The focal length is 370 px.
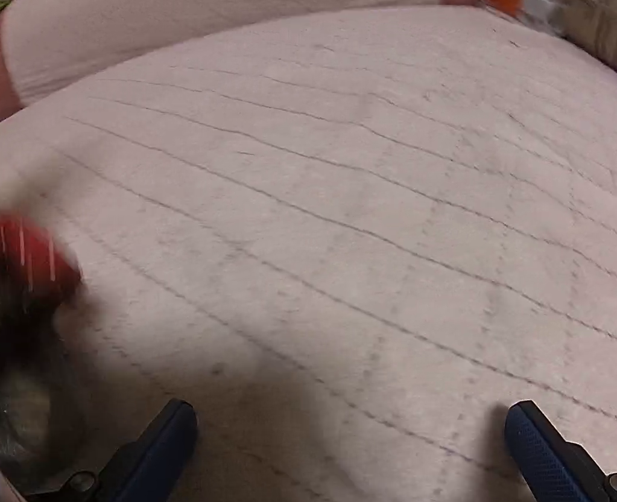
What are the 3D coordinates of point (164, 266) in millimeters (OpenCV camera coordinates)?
(-66, 6, 160)

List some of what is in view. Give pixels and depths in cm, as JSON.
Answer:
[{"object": "pale pink quilted bedspread", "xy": [419, 218], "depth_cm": 16.1}]

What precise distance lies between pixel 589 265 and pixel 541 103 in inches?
6.32

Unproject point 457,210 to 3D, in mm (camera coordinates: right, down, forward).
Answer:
(68, -20, 162)

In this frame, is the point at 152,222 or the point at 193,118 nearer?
the point at 152,222

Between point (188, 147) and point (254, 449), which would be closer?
point (254, 449)

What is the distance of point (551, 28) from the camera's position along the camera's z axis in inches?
13.99

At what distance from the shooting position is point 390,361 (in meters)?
0.121

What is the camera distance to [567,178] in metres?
0.171

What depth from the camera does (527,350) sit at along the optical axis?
11.5 cm

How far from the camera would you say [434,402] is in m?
0.109

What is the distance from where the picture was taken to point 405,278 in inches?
5.59

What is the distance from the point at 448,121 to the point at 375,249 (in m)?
0.114

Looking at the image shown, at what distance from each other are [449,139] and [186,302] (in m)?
0.164

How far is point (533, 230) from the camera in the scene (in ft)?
0.490

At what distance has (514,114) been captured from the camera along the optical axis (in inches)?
8.40

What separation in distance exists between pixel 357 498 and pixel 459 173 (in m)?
0.157

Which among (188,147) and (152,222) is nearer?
(152,222)
